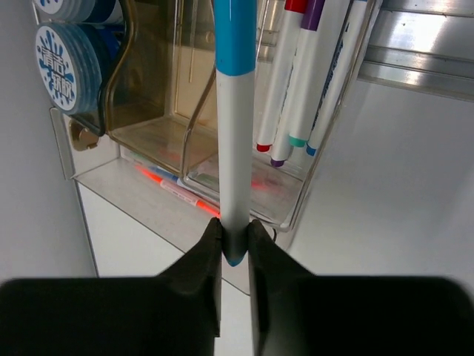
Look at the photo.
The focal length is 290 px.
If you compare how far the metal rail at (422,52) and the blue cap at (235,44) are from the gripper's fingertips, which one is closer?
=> blue cap
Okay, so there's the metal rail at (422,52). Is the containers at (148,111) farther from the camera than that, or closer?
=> farther
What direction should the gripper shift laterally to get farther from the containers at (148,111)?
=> right
